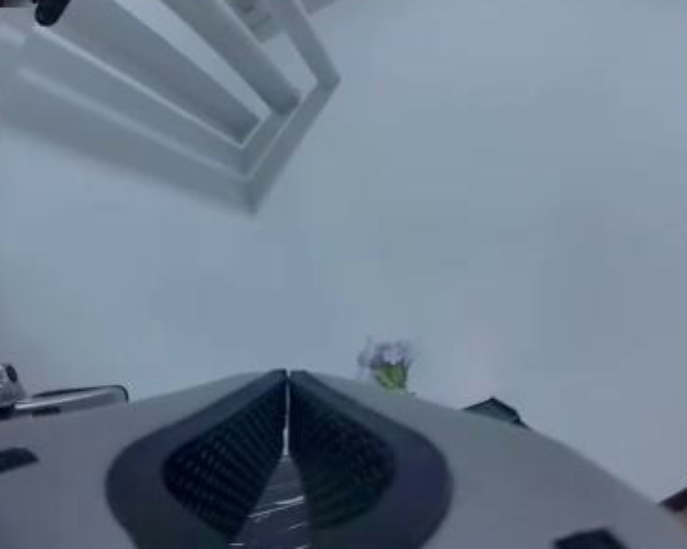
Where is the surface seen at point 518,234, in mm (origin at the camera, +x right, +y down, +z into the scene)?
(534, -107, 816)

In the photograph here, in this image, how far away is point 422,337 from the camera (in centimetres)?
89.6

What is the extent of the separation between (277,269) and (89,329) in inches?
27.02

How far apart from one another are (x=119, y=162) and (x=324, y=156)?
70.7cm

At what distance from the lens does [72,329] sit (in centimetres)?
40.1

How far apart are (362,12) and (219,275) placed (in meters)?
1.303

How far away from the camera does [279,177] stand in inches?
42.05

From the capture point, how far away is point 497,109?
0.825 metres

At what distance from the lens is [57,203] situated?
1.295 ft

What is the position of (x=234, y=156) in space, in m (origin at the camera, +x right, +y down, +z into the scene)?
(-0.466, -0.506, 1.093)

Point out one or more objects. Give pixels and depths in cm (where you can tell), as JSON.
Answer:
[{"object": "vase", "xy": [386, 363], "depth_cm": 80.6}, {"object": "box", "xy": [495, 412]}]

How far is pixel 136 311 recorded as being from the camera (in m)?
0.553

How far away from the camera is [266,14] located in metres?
1.256

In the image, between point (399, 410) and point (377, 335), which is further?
point (377, 335)

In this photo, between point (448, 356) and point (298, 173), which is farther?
point (298, 173)

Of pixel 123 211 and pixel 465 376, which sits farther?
pixel 465 376

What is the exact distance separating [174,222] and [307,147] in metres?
0.596

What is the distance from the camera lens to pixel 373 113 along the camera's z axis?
95.7 cm
